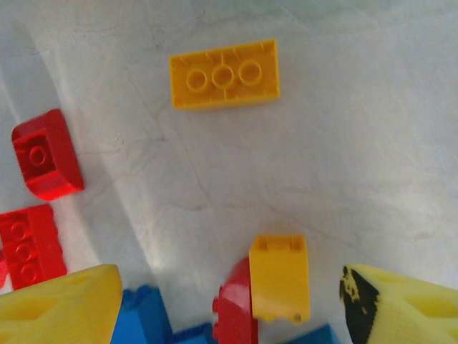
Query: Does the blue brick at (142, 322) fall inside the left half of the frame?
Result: yes
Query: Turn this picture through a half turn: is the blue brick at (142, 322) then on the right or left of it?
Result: right
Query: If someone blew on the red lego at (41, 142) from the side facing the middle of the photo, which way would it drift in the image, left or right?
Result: left
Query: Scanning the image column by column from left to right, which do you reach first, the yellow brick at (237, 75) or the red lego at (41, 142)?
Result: the red lego
